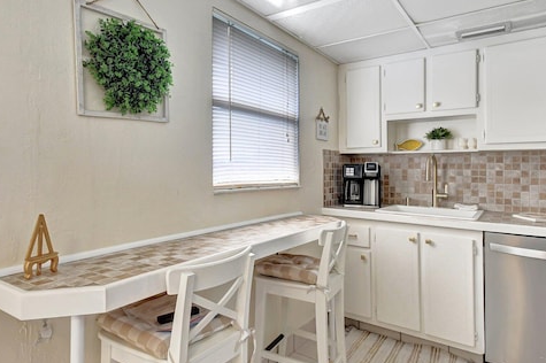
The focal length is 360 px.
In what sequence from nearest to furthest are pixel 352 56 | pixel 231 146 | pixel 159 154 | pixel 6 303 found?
1. pixel 6 303
2. pixel 159 154
3. pixel 231 146
4. pixel 352 56

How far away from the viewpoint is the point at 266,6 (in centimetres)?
222

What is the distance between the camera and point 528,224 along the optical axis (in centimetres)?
229

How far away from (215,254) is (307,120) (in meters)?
1.78

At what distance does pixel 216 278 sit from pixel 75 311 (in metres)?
0.43

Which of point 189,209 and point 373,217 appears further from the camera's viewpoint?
point 373,217

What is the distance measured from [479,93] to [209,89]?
2.03m

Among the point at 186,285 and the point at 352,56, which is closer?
the point at 186,285

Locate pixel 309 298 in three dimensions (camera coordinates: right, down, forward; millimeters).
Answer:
(193, 622, 1903)

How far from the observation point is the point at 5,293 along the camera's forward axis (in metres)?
1.03

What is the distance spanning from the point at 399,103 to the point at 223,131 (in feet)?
5.53

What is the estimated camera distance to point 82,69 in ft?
4.52

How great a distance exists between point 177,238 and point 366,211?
1.64m

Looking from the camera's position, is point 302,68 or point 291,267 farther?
point 302,68

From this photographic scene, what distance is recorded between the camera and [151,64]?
1569 mm

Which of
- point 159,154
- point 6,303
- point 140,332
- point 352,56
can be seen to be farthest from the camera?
point 352,56

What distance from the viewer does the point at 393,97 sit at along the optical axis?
3082 millimetres

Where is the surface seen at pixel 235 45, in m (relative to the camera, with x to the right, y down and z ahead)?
(-0.23, -0.83, 2.19)

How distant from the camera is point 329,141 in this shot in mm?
3214

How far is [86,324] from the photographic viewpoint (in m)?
1.38

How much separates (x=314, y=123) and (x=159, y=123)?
157cm

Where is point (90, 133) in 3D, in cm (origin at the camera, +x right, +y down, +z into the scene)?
(-74, -19, 142)

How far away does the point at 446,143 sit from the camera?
304 cm
